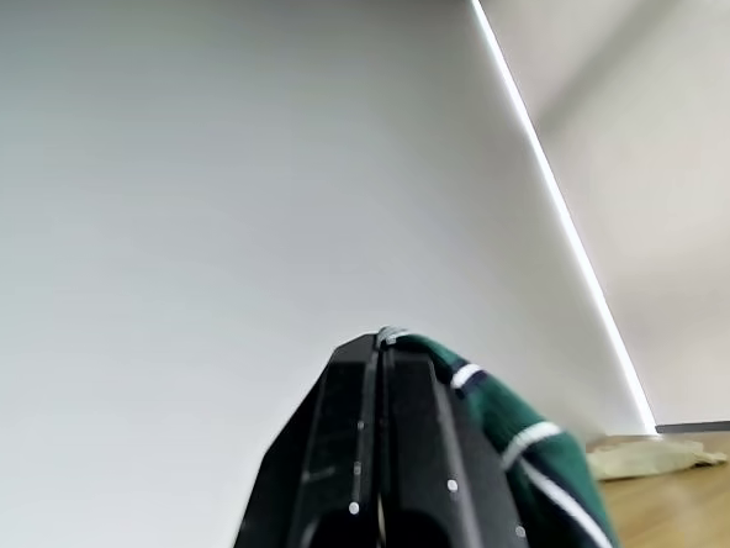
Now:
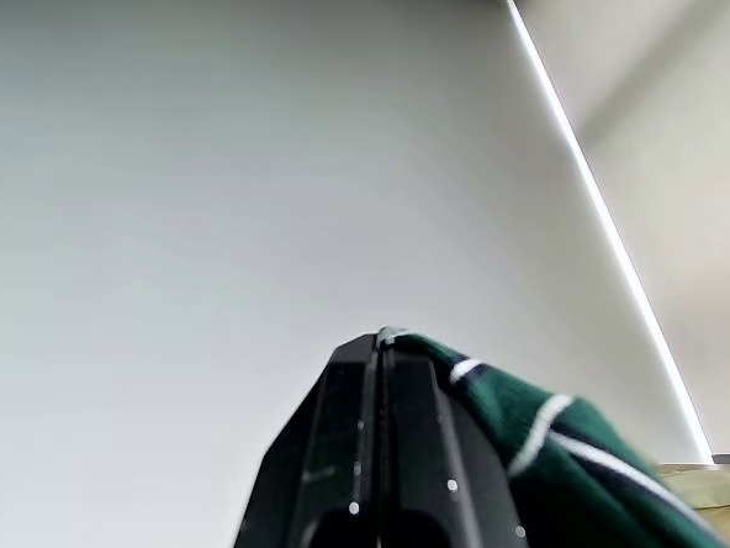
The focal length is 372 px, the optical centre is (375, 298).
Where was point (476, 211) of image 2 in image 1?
[439, 202]
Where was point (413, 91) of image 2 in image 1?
[376, 80]
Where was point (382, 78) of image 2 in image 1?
[344, 65]
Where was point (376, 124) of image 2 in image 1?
[339, 113]
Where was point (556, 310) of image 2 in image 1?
[516, 298]
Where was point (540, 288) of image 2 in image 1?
[501, 277]
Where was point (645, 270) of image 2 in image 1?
[597, 258]
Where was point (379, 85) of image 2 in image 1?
[341, 73]
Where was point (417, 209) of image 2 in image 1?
[381, 200]
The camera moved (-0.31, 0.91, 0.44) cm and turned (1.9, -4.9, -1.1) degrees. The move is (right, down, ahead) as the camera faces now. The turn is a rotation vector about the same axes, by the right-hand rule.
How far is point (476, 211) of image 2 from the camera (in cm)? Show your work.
Same point in image 1: (439, 202)
Lens distortion: small
Without the rotation = (439, 202) rotated by (-1.9, 4.9, 1.1) degrees = (473, 215)
Parallax in y = 215 - 211 = 4 px, too small to triangulate
Estimated depth ≈ 83.9 cm
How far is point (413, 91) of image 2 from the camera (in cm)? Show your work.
Same point in image 1: (376, 80)
Lens distortion: small
Without the rotation = (376, 80) rotated by (-1.9, 4.9, 1.1) degrees = (412, 96)
Parallax in y = 96 - 91 = 5 px, too small to triangulate
Estimated depth ≈ 88.4 cm
